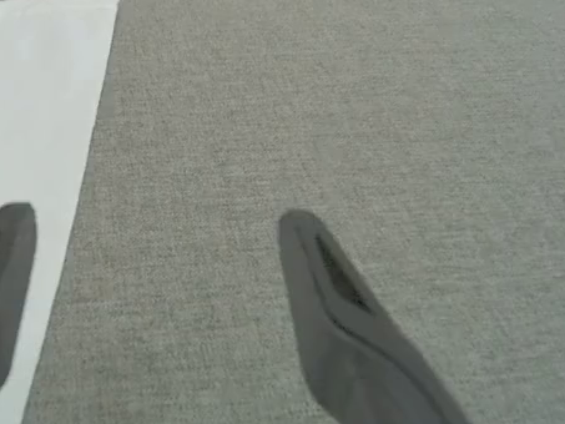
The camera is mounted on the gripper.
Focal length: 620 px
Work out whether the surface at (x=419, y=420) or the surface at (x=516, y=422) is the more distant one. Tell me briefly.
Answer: The surface at (x=516, y=422) is the more distant one.
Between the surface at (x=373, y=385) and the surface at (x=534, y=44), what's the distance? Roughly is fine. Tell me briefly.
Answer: About 0.23 m apart.
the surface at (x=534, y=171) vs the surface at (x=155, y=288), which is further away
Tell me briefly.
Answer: It would be the surface at (x=534, y=171).
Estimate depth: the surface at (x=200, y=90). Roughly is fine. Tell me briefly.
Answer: It's 0.20 m away.
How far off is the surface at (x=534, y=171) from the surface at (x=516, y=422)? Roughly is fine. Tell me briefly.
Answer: Estimated: 0.09 m.
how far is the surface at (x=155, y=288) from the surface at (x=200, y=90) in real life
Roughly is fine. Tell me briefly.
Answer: Around 0.08 m, point to point.
